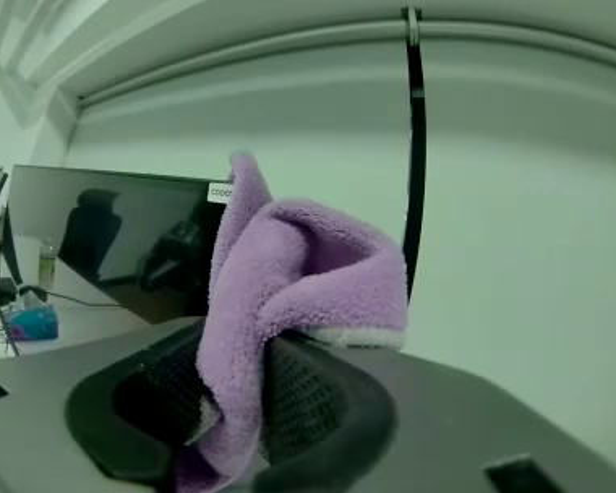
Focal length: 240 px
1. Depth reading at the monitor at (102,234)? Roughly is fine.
Approx. 18 cm
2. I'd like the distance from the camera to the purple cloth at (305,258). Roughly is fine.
Approx. 11 cm
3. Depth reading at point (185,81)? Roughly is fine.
Approx. 72 cm
